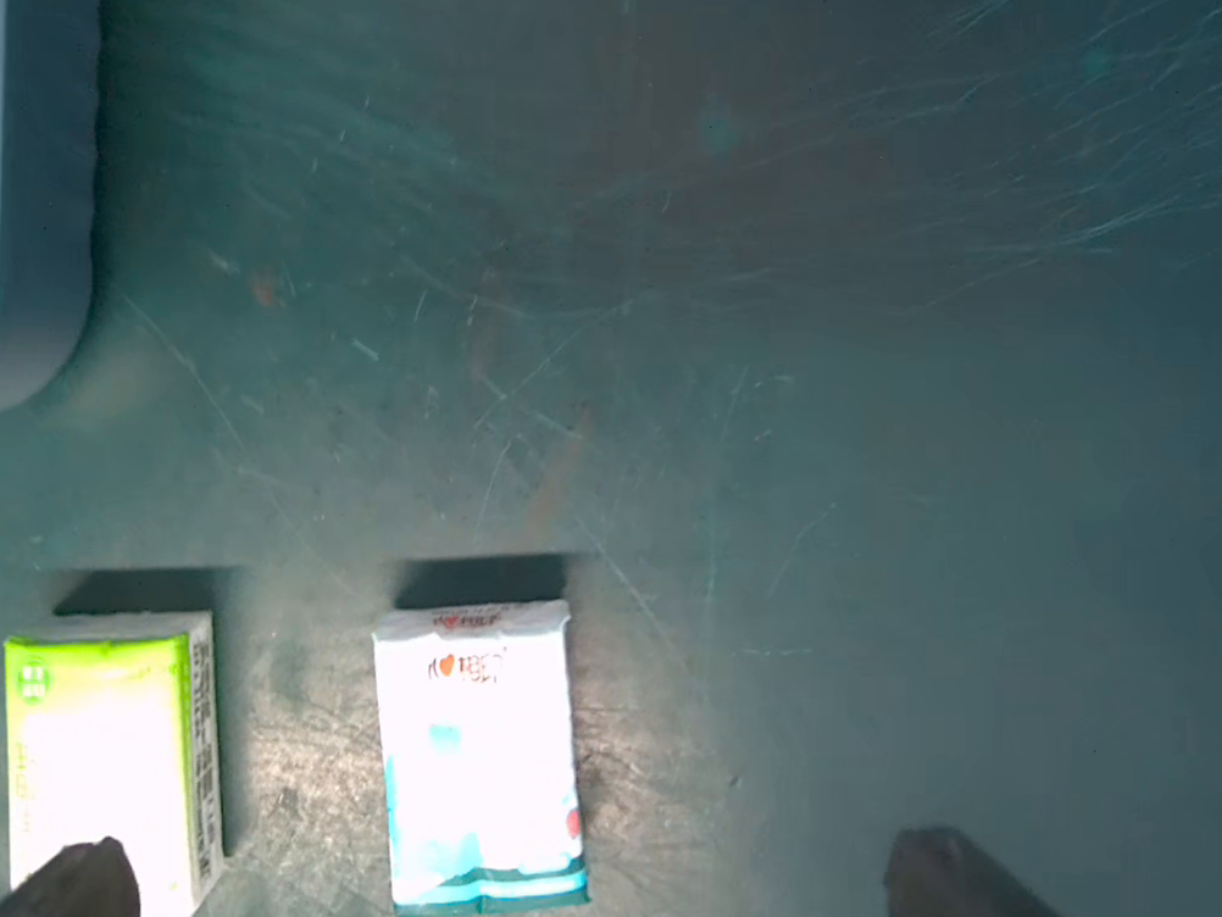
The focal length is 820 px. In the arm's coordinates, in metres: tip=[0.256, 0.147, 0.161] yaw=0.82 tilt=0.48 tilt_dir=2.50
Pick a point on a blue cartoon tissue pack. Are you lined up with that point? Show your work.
Blue cartoon tissue pack: at (467, 667)
Spot straight below the gripper: (523, 646)
Error right in the image ≈ -0.015 m
Error up in the image ≈ -0.006 m
Image right, in the arm's axes = (cos(yaw), sin(yaw)) = (cos(0.82), sin(0.82)) = (0.682, 0.731)
Image up, in the arm's axes = (-sin(yaw), cos(yaw)) = (-0.731, 0.682)
Move = error right · image right + error up · image up = -0.015 · (0.682, 0.731) + (-0.006) · (-0.731, 0.682) = (-0.006, -0.015) m
Target = tip + move = (0.256, 0.147) + (-0.006, -0.015) = (0.250, 0.132) m
Distance to move = √((-0.006)² + (-0.015)²) = 0.016 m
Lined up (within 0.02 m)? 0.016 < 0.02, so yes
